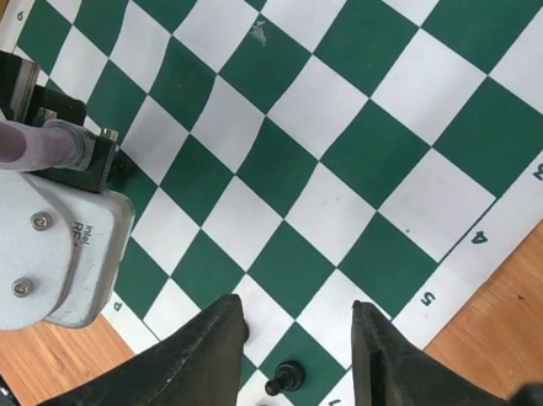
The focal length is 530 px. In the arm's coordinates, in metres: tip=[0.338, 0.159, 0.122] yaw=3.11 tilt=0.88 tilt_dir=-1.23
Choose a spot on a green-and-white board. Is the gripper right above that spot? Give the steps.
Green-and-white board: pixel (366, 103)
Where the gripper would land: (396, 267)
Error right in the picture: about -0.014 m
Error up in the picture: about 0.076 m
Picture right, in the arm's axes = (cos(yaw), sin(yaw)) = (cos(3.11), sin(3.11)) = (-1.000, 0.032)
Picture up, in the arm's axes = (-sin(yaw), cos(yaw)) = (-0.032, -1.000)
Move = error right * picture right + error up * picture up = -0.014 * (-1.000, 0.032) + 0.076 * (-0.032, -1.000) = (0.012, -0.076) m
Goal = tip + move = (0.338, 0.159) + (0.012, -0.076) = (0.350, 0.083) m
Length of the move = sqrt(0.012^2 + (-0.076)^2) = 0.077 m
Lined up (within 0.02 m)? 0.077 >= 0.02, so no
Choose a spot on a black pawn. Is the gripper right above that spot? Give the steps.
Black pawn: pixel (289, 374)
Where the gripper would land: (396, 267)
Error right in the picture: about -0.055 m
Error up in the picture: about -0.058 m
Picture right, in the arm's axes = (cos(yaw), sin(yaw)) = (cos(3.11), sin(3.11)) = (-1.000, 0.032)
Picture up, in the arm's axes = (-sin(yaw), cos(yaw)) = (-0.032, -1.000)
Move = error right * picture right + error up * picture up = -0.055 * (-1.000, 0.032) + (-0.058) * (-0.032, -1.000) = (0.057, 0.056) m
Goal = tip + move = (0.338, 0.159) + (0.057, 0.056) = (0.395, 0.215) m
Length of the move = sqrt(0.057^2 + 0.056^2) = 0.080 m
Lined up (within 0.02 m)? 0.080 >= 0.02, so no
